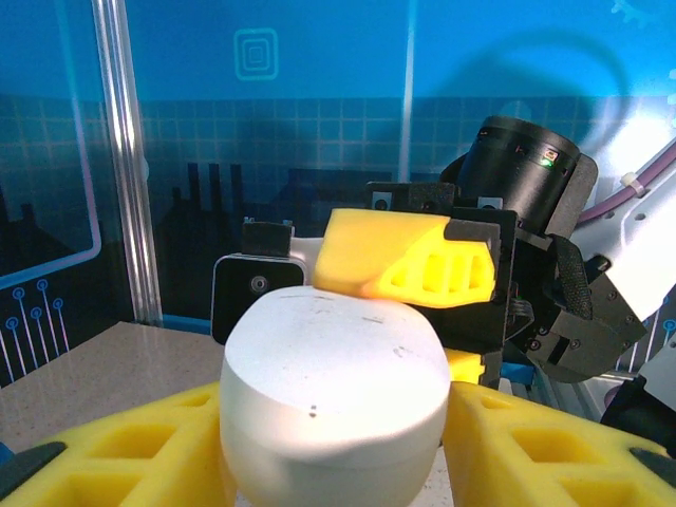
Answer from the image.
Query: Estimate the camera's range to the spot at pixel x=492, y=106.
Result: 58.4 centimetres
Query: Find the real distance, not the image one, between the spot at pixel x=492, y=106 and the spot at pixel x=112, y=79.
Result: 62.5 centimetres
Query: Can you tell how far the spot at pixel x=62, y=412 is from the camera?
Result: 52.9 centimetres
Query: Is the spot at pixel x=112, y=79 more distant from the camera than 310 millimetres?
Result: Yep
